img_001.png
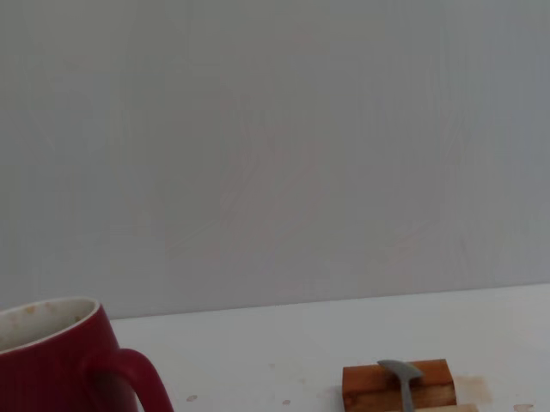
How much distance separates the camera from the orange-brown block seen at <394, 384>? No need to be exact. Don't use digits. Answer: Twenty-eight centimetres.
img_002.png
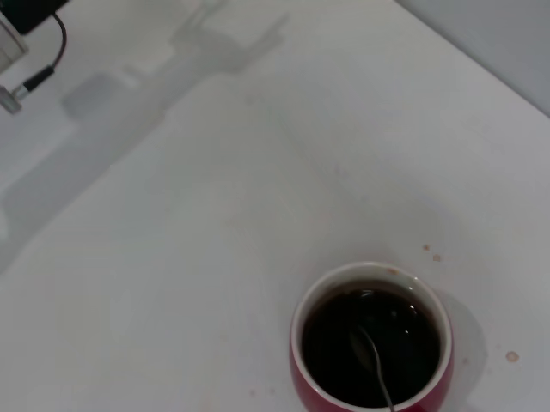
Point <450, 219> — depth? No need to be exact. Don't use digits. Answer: Thirty-seven centimetres.
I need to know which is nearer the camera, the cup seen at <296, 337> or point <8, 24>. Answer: The cup seen at <296, 337>.
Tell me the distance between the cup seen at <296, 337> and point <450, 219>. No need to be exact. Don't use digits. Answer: Sixteen centimetres.
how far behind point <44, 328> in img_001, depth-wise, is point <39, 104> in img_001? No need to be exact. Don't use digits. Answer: Seventeen centimetres.
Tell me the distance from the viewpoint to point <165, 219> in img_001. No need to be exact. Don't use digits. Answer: Forty-eight centimetres.
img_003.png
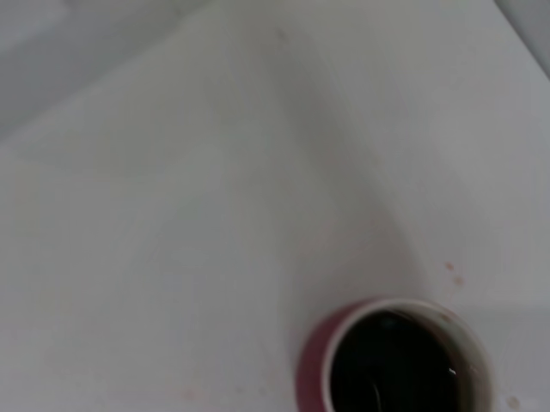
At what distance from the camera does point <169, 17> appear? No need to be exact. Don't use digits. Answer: Thirty-nine centimetres.
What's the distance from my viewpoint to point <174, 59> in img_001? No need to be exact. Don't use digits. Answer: Forty-four centimetres.
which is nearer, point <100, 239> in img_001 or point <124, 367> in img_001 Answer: Point <124, 367> in img_001.
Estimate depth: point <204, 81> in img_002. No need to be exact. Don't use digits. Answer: Forty-eight centimetres.
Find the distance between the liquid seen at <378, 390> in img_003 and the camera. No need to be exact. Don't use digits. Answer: Twenty-nine centimetres.
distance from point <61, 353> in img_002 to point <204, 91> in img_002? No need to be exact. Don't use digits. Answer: Twenty-five centimetres.
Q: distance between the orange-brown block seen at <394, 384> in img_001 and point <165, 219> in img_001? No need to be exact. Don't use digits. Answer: Twenty-seven centimetres.
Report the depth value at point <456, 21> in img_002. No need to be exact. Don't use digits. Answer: Forty-three centimetres.
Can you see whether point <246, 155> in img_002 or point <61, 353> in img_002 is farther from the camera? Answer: Point <246, 155> in img_002.
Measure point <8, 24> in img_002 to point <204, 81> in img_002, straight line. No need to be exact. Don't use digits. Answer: Eighteen centimetres.
